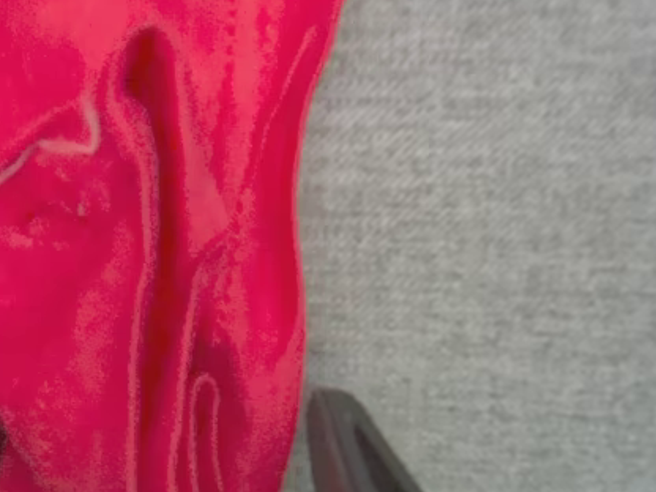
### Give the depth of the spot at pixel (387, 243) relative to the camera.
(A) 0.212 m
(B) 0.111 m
B

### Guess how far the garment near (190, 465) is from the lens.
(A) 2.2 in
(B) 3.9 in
B

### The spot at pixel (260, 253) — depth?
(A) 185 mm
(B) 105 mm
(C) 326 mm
B

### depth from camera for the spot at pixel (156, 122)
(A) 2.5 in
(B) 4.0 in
B

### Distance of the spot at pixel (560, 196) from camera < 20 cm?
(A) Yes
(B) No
A

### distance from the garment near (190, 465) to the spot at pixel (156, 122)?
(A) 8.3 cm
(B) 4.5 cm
B

